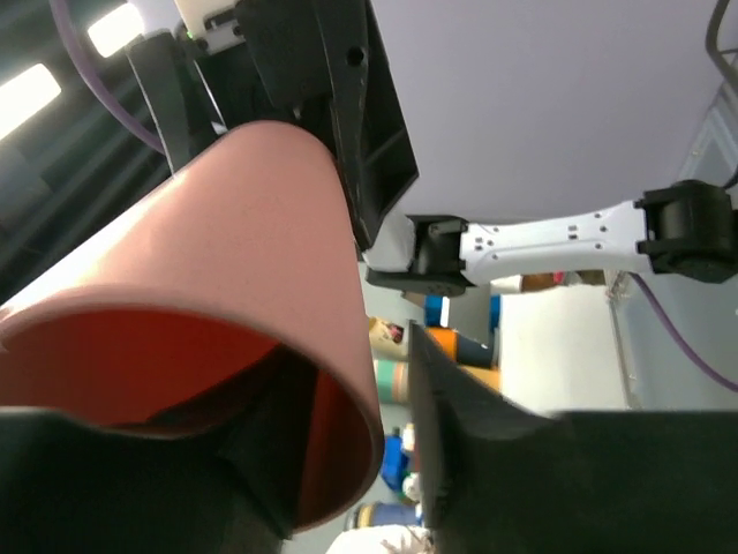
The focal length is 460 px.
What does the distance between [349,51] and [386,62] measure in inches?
1.13

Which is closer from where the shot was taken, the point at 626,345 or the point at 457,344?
the point at 626,345

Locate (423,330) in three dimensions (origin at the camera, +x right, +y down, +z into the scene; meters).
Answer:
(0.014, 0.016, 0.133)

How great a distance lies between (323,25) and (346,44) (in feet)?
0.044

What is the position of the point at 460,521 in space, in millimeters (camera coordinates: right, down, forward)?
(12, 34, 62)

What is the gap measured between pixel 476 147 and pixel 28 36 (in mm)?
2527

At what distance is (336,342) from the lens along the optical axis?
0.102 m

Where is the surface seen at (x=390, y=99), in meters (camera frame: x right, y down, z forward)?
(0.006, -0.084, 0.217)

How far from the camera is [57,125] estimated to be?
7.843 ft

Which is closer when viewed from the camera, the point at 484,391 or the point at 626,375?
the point at 484,391

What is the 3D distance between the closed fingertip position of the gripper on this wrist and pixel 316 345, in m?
0.055

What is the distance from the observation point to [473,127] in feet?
2.371

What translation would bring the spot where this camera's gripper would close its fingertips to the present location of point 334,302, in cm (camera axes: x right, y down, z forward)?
(-0.5, -1.1, -3.6)

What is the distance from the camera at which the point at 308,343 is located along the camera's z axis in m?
0.093

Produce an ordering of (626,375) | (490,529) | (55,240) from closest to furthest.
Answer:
1. (490,529)
2. (626,375)
3. (55,240)

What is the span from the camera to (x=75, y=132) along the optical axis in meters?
2.489

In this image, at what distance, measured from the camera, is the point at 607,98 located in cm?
64.6

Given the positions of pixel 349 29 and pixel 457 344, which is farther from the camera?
pixel 457 344

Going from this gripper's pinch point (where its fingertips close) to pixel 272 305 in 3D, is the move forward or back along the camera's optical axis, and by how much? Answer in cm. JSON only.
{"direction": "back", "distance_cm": 5.5}

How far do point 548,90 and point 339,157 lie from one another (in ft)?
1.900

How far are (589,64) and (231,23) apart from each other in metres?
0.566

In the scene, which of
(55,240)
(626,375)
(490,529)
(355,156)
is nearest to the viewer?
(490,529)

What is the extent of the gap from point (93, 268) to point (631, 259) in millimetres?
461

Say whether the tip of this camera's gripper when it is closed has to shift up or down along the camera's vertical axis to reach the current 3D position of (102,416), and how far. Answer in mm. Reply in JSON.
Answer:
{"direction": "down", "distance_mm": 23}

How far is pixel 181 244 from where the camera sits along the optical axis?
0.325 ft

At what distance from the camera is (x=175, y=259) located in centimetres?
9.4

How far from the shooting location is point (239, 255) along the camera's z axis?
0.337 feet
